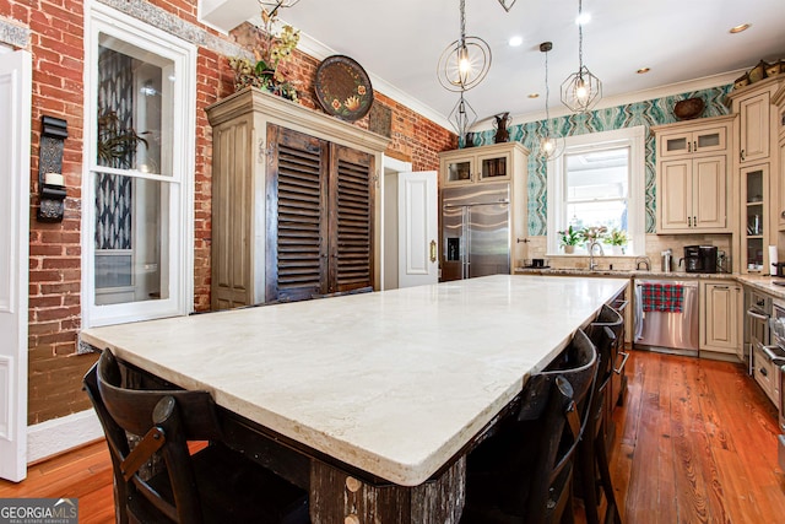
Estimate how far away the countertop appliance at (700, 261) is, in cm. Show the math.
Endpoints: (683, 259), (717, 259)
True size ≈ 37.0 cm
Apparent size = 717 − 683 = 34 px
Focal length ≈ 390 px
Depth = focal length × true size ÷ apparent size = 390 × 37.0 ÷ 34 = 424.4 cm
